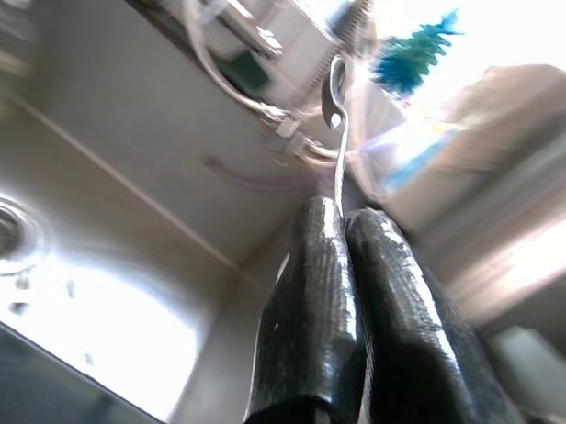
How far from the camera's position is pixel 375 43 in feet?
1.326

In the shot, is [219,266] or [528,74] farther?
[219,266]

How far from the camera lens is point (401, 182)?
453 millimetres

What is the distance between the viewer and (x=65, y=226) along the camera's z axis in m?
0.459

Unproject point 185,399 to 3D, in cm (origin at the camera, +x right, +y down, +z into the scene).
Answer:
(-10.6, 20.4, 40.7)

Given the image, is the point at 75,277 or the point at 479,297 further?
the point at 75,277

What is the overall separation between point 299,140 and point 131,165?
28.9 cm

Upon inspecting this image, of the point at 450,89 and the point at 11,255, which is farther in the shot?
the point at 450,89

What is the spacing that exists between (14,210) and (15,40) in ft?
0.658

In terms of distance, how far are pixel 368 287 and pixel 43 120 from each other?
2.005ft

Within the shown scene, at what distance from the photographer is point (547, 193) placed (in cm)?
32.2

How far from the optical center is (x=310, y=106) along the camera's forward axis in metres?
0.523

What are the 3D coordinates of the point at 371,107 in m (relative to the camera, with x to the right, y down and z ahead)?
(0.119, -0.140, 0.497)

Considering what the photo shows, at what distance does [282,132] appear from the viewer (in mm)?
382

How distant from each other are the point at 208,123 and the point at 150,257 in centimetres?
20.0

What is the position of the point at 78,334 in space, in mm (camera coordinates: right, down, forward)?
(-209, 126, 384)

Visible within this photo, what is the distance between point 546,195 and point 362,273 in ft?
1.097

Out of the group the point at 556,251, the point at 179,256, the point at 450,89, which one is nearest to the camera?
the point at 556,251

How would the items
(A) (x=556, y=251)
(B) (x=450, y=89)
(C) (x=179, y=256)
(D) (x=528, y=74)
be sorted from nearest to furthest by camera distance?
(A) (x=556, y=251) < (D) (x=528, y=74) < (B) (x=450, y=89) < (C) (x=179, y=256)

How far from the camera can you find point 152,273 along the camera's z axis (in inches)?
19.62

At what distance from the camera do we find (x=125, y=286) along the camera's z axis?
459 millimetres

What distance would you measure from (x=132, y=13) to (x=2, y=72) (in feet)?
0.574

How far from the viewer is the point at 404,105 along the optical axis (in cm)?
51.4
